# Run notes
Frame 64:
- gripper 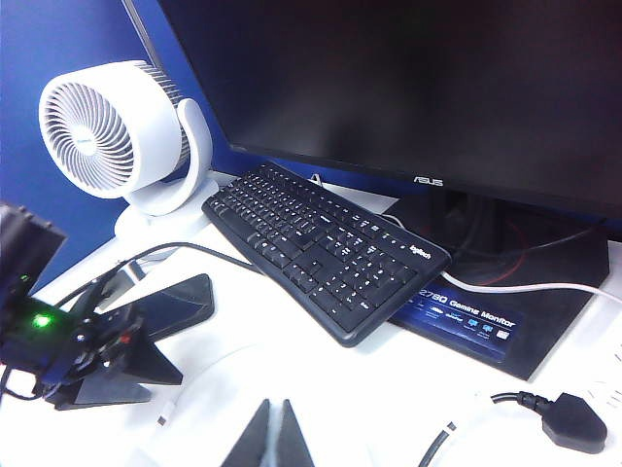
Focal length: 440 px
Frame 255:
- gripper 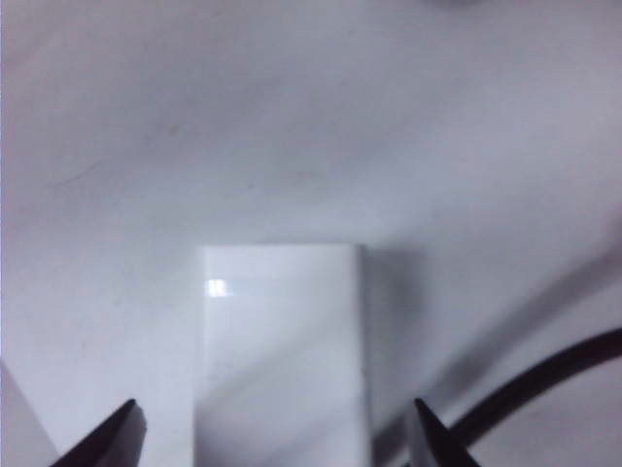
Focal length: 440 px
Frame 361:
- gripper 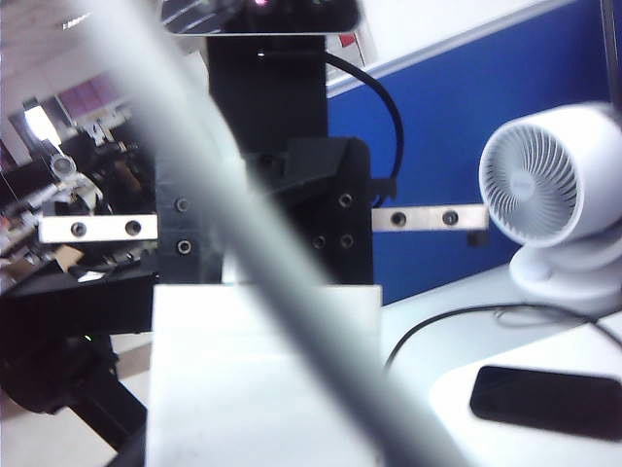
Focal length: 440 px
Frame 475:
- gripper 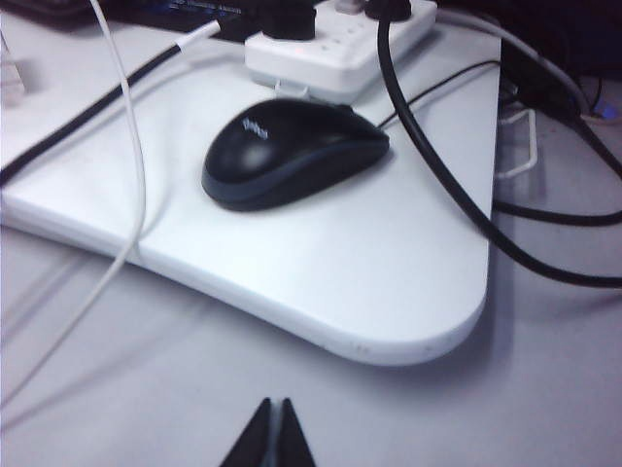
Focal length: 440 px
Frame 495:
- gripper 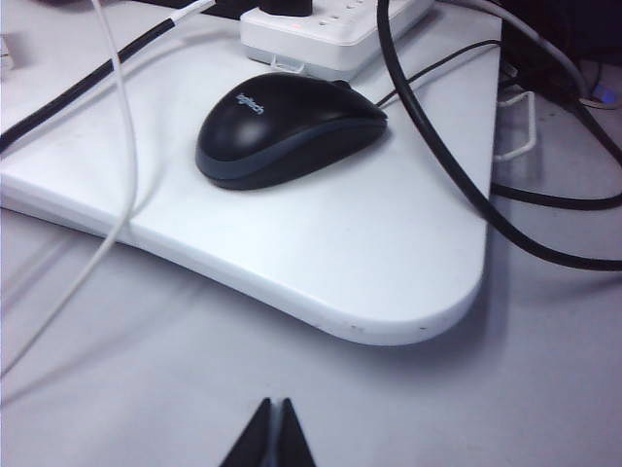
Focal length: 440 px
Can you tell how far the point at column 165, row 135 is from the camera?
246 mm
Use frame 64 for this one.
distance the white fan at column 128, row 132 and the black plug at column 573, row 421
644 mm
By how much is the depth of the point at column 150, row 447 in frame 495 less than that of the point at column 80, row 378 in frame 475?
28 mm
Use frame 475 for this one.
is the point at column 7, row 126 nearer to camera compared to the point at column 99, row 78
yes
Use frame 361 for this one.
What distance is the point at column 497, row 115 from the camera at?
777 mm
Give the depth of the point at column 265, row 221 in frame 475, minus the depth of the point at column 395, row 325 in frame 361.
-663 mm
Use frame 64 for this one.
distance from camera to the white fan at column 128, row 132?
662 mm
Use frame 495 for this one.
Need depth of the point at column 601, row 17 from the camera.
472 mm
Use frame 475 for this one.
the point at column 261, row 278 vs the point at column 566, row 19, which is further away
the point at column 566, row 19
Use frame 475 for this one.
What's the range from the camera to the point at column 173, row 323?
227 mm
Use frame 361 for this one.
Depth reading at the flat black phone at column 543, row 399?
539 mm
